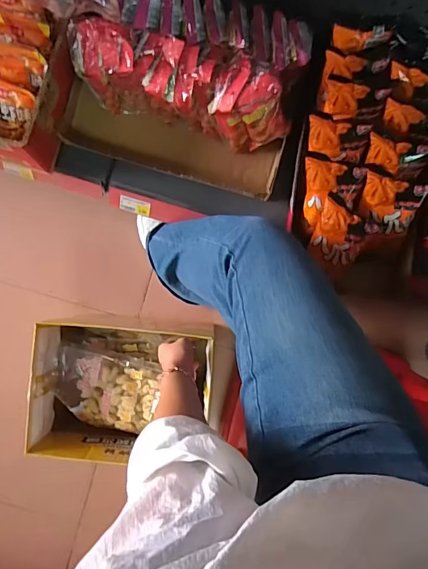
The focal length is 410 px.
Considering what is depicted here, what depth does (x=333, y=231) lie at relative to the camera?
2.168 ft

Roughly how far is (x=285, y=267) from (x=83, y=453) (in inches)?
18.77

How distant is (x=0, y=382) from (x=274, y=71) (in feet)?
2.906

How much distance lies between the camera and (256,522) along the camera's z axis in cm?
20.6

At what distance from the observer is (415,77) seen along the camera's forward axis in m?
0.630

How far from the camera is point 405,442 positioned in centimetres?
36.2

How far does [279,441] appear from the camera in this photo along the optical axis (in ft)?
1.280

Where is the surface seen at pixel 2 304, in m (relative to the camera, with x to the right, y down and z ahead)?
(-0.490, 0.046, 0.930)

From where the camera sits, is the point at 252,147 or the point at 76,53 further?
the point at 252,147

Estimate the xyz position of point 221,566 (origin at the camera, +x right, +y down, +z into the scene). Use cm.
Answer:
(0.4, 12.7, 17.8)

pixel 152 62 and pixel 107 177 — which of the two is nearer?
pixel 152 62

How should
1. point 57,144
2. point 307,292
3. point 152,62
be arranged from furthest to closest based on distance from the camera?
point 57,144 > point 152,62 > point 307,292

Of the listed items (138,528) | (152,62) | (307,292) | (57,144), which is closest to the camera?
(138,528)

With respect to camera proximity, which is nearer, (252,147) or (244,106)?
(244,106)

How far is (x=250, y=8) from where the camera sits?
65.9 centimetres

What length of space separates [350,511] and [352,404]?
0.478 ft

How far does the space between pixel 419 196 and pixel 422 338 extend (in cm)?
39.5

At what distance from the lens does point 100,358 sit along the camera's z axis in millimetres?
705

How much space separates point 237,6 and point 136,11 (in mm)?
159

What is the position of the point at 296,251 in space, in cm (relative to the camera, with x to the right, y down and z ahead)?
(10.1, -3.9, 50.0)

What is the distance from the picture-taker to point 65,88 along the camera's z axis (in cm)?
70.9

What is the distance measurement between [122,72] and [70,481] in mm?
932

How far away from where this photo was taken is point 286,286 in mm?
462
